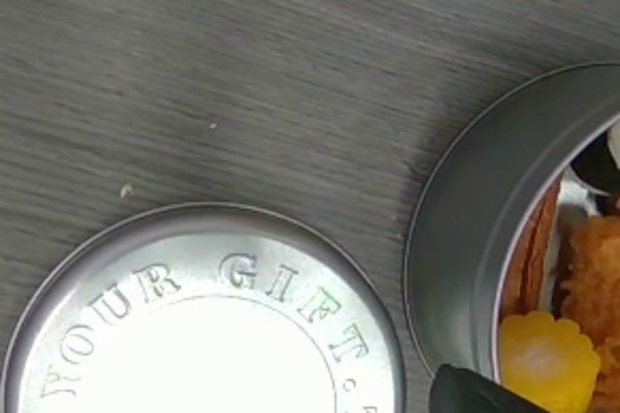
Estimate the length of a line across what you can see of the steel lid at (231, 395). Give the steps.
Real size ~ 13.1 cm
Endpoints: (3, 395), (403, 395)
Apparent size = 403 - 3 = 400 px
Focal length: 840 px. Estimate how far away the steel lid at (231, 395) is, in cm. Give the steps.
Distance from the camera = focal length * real size / apparent size = 840 * 13.1 / 400 = 27.5 cm
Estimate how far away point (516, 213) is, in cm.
21.9
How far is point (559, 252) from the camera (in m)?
0.277
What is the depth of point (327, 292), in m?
0.264
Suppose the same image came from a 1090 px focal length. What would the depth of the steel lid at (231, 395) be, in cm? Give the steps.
Distance from the camera = focal length * real size / apparent size = 1090 * 13.1 / 400 = 35.7 cm
